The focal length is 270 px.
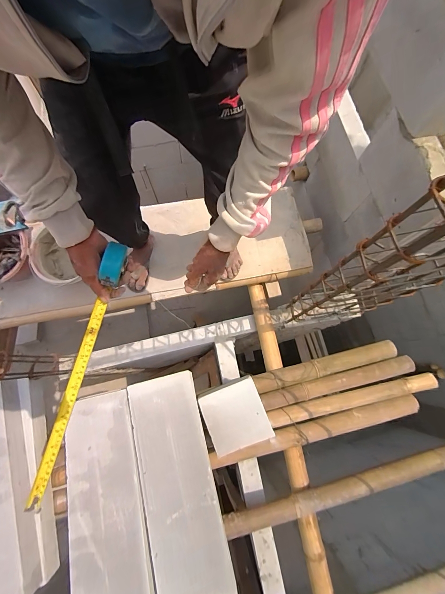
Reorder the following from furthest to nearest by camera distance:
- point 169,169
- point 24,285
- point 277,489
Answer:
point 277,489, point 169,169, point 24,285

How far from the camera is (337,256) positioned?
3.910ft

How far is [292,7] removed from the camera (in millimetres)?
193

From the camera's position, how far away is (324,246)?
1.327m

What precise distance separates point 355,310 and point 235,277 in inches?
21.27

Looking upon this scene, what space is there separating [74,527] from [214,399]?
0.507m

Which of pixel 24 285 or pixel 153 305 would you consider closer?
pixel 24 285

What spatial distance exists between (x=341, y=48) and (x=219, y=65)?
12.39 inches

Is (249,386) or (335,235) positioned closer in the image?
(249,386)

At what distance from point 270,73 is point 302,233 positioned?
95.2 cm

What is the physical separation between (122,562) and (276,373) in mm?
699

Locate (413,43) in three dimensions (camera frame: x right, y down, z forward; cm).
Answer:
(47.2, -62.8, 65.7)

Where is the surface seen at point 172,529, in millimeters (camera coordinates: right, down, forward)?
(-139, 644, 757)

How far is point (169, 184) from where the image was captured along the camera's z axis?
6.646 ft

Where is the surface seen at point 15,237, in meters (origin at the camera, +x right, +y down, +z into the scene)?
(-0.814, -0.233, 1.037)

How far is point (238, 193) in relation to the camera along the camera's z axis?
0.420 meters

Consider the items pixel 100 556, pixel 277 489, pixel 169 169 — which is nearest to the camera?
pixel 100 556

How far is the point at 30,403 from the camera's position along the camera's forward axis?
35.66 inches

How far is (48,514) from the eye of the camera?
861mm

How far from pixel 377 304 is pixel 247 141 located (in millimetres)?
896

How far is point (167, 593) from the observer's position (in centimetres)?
72.4

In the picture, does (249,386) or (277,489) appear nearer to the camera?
(249,386)

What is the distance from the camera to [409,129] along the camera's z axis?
0.718 meters
